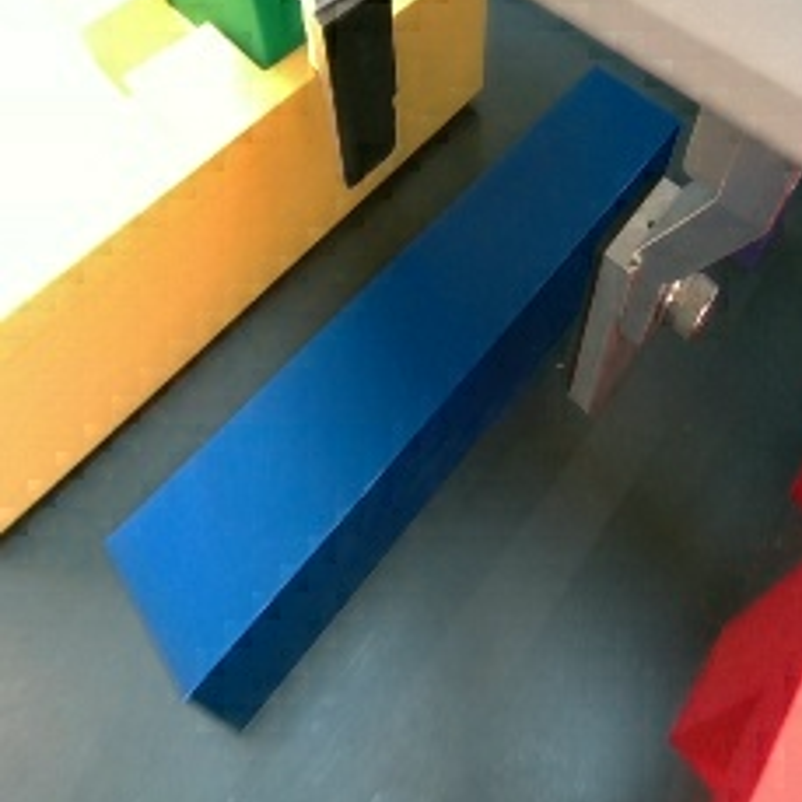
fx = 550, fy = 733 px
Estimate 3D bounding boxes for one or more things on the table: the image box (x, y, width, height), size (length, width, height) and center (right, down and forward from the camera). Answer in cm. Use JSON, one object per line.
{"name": "blue rectangular block", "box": [109, 74, 567, 651], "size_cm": [19.4, 4.0, 3.7], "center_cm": [1.6, -1.5, 17.2]}

